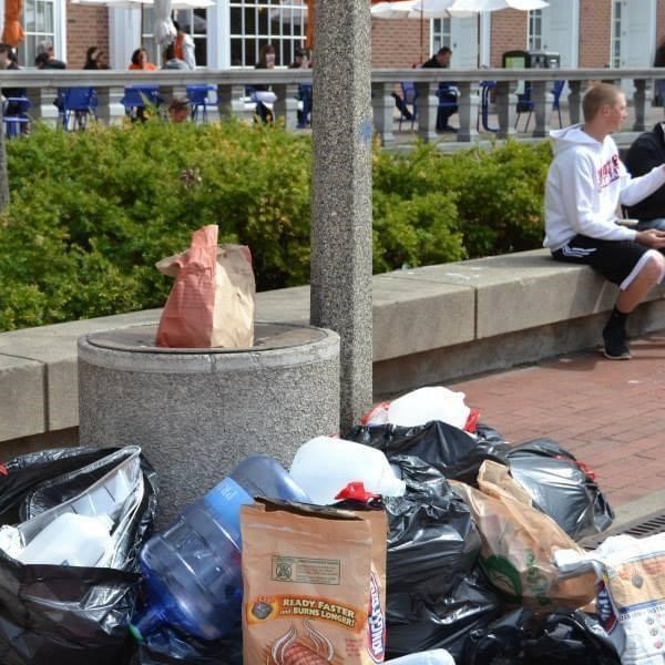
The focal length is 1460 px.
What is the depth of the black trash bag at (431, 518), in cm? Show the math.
Endpoints: (421, 460), (429, 599)
Actual size: about 37.1 cm
Size in the image = sqrt((429 - 421)^2 + (599 - 460)^2) = 139 px
Distance from the camera = focal length * actual size / size in the image = 1460 * 37.1 / 139 = 389.7 cm
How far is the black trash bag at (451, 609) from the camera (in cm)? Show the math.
Endpoints: (387, 605), (501, 605)
Actual size: about 30.5 cm
Size in the image = 501 - 387 = 114 px
Distance from the camera = focal length * actual size / size in the image = 1460 * 30.5 / 114 = 390.6 cm
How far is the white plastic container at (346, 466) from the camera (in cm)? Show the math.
Endpoints: (289, 474), (390, 463)
Actual size: about 29.0 cm
Size in the image = sqrt((390 - 289)^2 + (474 - 463)^2) = 102 px
Distance from the camera = focal length * actual size / size in the image = 1460 * 29.0 / 102 = 415.1 cm
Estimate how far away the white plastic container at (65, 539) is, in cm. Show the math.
Endpoints: (26, 544), (112, 549)
Actual size: about 22.5 cm
Size in the image = sqrt((112 - 26)^2 + (549 - 544)^2) = 86 px
Distance from the camera = focal length * actual size / size in the image = 1460 * 22.5 / 86 = 382.0 cm
